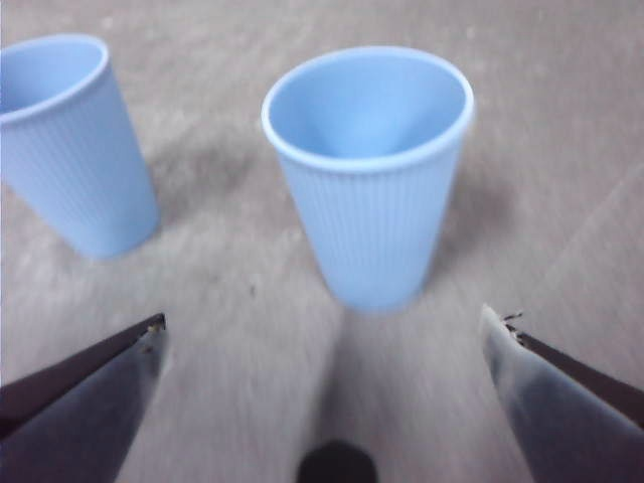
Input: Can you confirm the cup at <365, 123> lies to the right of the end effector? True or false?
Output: true
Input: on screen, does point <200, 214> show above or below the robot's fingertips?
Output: Point <200, 214> appears above the robot's fingertips in the 2D image.
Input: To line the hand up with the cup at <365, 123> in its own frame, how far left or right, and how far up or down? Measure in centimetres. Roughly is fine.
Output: You'd move 2 cm to the right and 5 cm up.
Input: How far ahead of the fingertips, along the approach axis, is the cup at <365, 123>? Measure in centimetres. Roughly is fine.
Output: Looks like 11 cm.
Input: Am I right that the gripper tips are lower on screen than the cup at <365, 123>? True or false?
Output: True.
